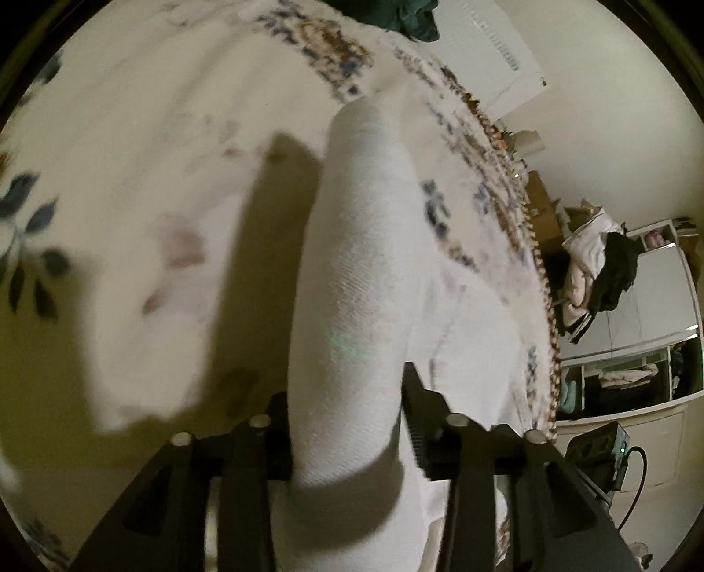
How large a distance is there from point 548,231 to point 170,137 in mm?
2010

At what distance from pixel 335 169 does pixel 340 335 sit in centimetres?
6.7

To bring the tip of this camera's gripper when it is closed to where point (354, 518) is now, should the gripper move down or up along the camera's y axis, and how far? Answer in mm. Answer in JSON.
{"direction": "down", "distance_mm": 32}

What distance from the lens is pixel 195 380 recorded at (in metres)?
0.112

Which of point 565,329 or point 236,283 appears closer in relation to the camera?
point 236,283

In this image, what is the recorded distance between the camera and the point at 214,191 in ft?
0.475

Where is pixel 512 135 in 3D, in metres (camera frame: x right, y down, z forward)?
(1.015, -1.061, 1.285)

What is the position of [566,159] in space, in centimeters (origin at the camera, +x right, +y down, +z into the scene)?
(153.5, -102.0, 130.9)

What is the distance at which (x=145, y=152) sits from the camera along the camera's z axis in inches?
4.50

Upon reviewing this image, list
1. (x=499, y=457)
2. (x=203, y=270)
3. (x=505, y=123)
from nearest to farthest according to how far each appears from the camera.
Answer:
(x=499, y=457)
(x=203, y=270)
(x=505, y=123)

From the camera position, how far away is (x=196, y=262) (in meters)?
0.130

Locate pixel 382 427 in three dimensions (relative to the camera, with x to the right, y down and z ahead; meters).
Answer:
(0.008, 0.039, 0.076)

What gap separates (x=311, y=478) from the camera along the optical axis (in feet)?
0.222

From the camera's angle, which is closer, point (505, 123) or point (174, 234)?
point (174, 234)

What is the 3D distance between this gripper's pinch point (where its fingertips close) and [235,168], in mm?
151

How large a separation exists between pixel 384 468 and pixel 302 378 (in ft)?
0.130

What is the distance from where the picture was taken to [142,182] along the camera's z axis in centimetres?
11.3

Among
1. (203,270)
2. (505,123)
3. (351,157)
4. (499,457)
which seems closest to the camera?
(499,457)

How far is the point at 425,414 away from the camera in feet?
0.270

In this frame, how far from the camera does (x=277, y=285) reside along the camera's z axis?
15.2 cm

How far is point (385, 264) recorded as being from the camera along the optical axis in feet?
0.286

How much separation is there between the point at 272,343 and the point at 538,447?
0.434ft

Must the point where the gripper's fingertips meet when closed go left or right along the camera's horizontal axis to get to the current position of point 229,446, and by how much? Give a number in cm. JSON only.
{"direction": "left", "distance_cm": 4.0}

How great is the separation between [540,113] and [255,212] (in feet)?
6.132

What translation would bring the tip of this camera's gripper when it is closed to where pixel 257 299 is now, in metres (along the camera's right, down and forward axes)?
(-0.054, -0.035, 0.012)

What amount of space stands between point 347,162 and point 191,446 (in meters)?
0.117
